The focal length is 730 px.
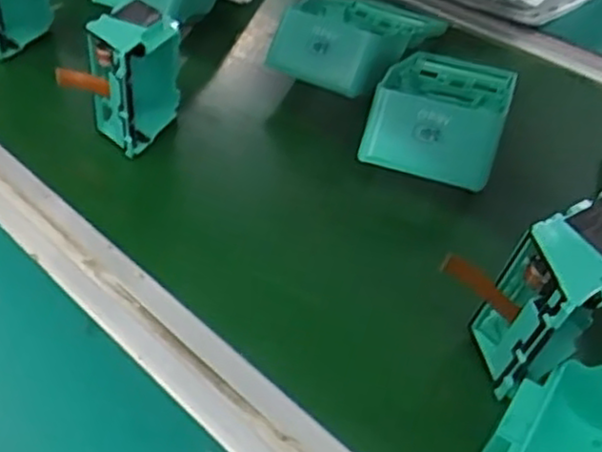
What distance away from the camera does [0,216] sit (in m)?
0.40

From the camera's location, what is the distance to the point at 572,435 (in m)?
0.32

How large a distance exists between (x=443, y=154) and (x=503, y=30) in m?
0.27

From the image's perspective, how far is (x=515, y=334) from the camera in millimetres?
326

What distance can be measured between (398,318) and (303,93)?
0.17 metres

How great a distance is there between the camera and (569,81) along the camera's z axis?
0.59 metres

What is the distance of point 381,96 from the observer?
1.444ft

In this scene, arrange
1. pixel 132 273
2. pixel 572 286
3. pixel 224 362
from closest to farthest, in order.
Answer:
pixel 572 286
pixel 224 362
pixel 132 273

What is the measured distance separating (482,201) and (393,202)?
52mm

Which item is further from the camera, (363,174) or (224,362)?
(363,174)

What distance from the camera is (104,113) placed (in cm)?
47.8

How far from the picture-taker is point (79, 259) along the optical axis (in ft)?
1.24

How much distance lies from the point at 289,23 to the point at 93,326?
279mm

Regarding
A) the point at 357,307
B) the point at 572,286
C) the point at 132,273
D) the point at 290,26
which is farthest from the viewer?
the point at 290,26

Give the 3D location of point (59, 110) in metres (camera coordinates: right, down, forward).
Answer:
(-0.192, -0.092, 0.580)

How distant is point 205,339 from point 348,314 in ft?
0.52

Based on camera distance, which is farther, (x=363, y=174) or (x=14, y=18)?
(x=14, y=18)

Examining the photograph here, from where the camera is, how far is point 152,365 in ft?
1.08

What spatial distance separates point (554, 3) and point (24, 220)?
0.51 meters

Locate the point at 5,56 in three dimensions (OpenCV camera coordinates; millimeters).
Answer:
(-220, -126, 542)

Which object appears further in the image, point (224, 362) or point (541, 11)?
point (541, 11)

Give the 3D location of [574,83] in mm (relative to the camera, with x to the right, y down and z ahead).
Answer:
(220, -114, 585)

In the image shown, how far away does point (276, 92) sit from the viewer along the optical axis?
1.716 feet
